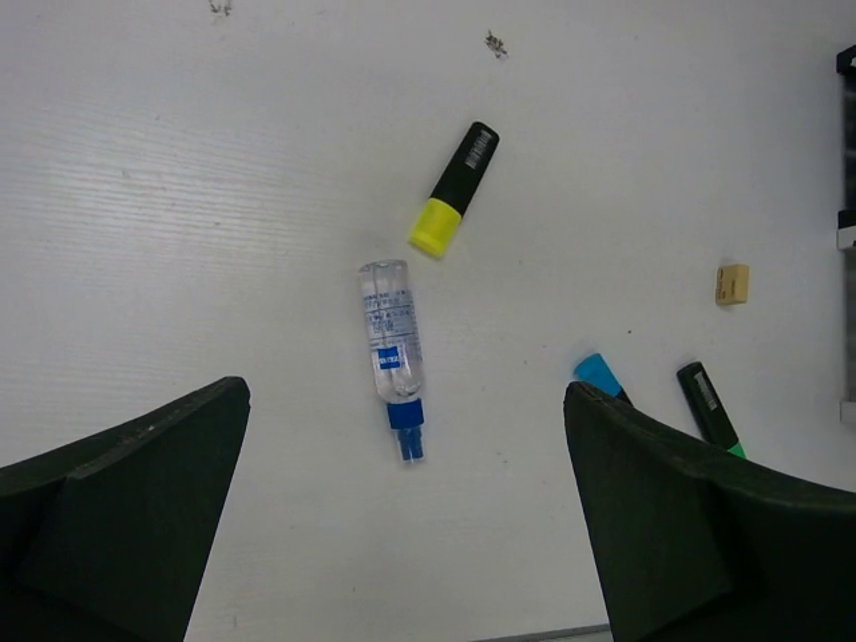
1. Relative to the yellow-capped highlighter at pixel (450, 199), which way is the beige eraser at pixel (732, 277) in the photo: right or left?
right
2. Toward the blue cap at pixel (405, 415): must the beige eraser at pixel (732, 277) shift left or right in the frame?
left
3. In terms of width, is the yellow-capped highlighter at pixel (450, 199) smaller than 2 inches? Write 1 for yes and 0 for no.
1
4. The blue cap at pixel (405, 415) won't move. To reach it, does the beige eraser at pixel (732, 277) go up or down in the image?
down
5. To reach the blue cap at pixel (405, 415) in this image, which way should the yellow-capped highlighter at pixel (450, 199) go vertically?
down
